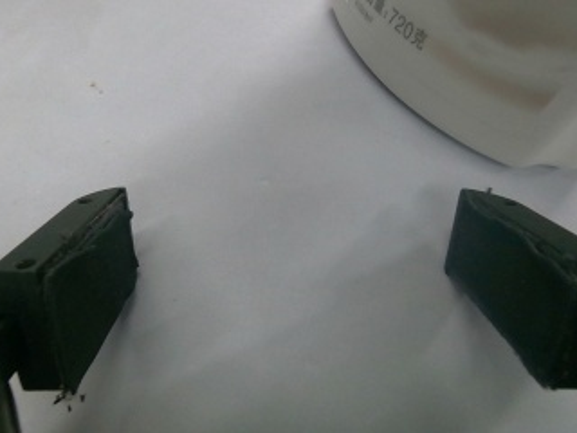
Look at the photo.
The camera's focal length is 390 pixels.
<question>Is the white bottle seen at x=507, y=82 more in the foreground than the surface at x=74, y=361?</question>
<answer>No.</answer>
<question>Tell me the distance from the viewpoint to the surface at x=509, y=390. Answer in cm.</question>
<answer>Around 9.4 cm.</answer>
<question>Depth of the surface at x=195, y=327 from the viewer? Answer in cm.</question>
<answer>Around 9.4 cm.</answer>
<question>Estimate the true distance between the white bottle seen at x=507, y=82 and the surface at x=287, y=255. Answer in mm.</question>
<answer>Around 74 mm.</answer>
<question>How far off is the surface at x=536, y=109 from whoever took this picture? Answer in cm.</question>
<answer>Around 10.6 cm.</answer>
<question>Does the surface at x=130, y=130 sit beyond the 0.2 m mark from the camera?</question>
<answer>No.</answer>
